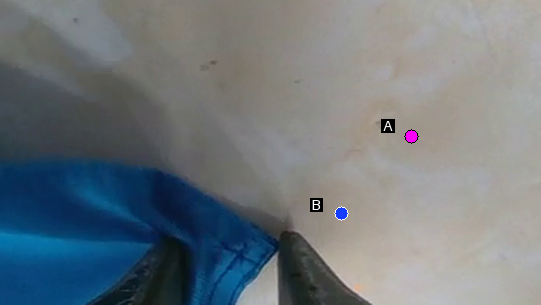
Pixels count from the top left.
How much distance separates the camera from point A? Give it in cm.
13.7

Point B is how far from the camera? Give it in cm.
14.7

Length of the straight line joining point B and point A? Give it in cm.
2.4

